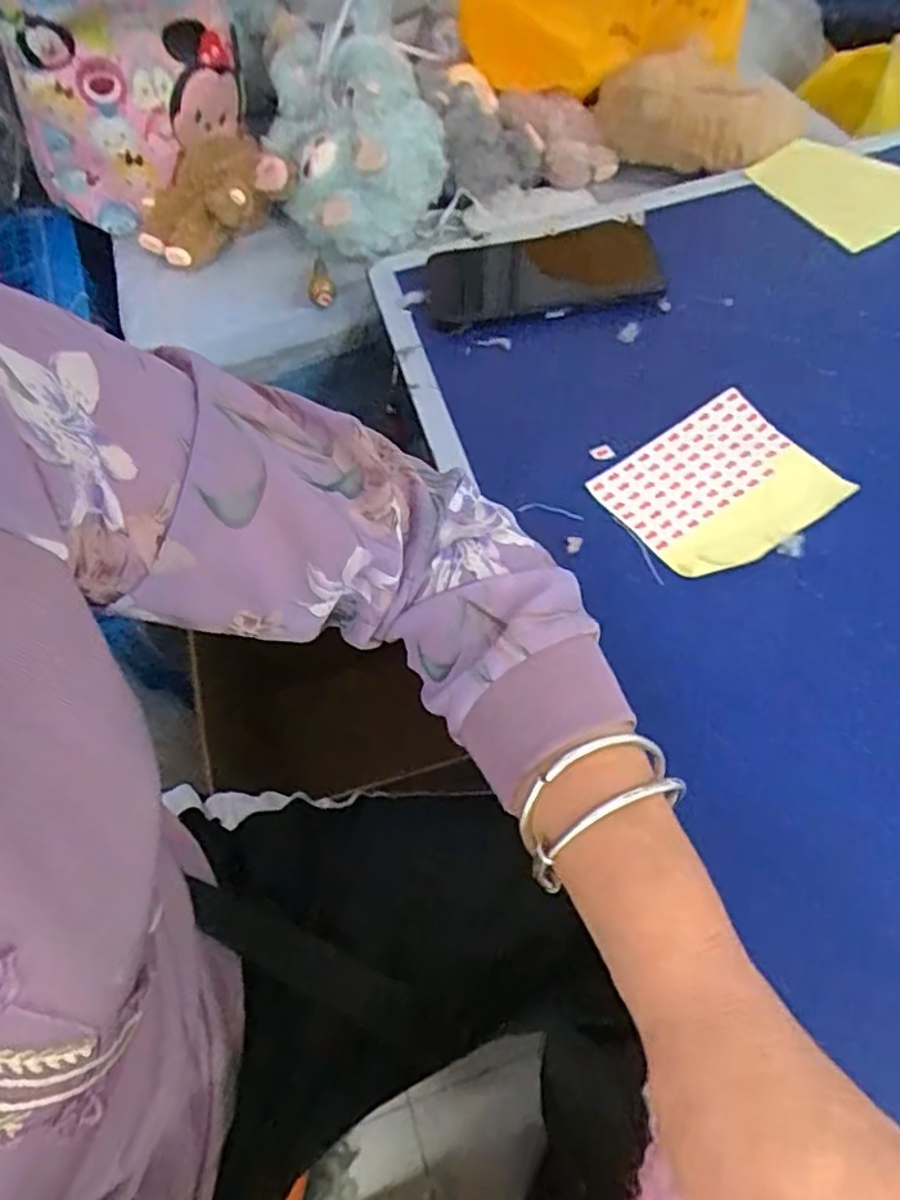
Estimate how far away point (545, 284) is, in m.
0.536
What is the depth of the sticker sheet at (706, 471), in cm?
44.0
